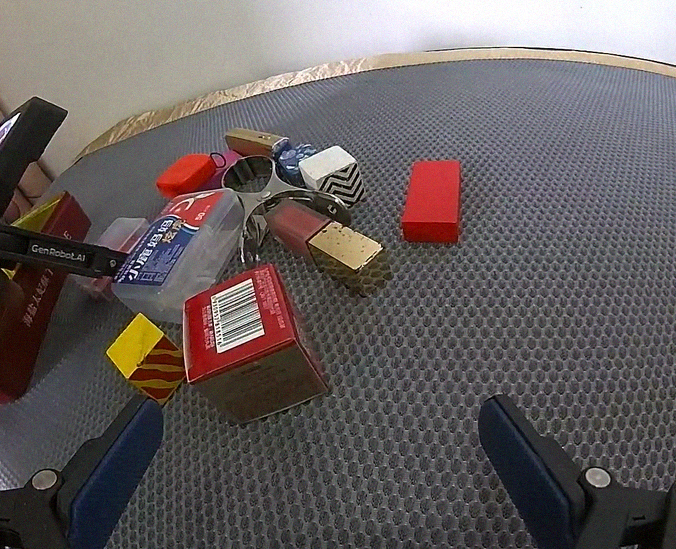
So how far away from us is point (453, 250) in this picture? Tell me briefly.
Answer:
It's about 22.7 cm away.
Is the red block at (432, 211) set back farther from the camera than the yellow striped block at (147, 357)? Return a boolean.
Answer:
True
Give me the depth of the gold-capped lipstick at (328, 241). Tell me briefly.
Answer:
Roughly 22.2 cm from the viewpoint.
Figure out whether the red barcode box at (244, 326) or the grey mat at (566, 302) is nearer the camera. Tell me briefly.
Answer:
The red barcode box is the nearer one.
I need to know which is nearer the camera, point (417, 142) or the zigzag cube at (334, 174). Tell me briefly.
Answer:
The zigzag cube at (334, 174), by the look of it.
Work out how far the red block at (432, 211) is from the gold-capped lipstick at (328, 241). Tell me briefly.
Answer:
Somewhere around 6.9 cm.
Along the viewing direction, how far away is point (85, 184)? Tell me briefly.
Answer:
It's about 46.3 cm away.
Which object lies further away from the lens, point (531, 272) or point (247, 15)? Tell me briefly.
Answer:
I think point (247, 15).
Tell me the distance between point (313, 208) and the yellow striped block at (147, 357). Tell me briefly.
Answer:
Straight line: 14.5 cm.
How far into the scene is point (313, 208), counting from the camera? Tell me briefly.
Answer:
Depth: 25.7 cm.
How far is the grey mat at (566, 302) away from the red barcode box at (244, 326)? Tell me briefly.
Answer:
Roughly 17.2 cm in a straight line.
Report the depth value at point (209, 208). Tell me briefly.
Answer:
Roughly 24.5 cm.
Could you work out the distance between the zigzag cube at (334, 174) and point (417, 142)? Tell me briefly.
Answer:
It's about 10.9 cm.
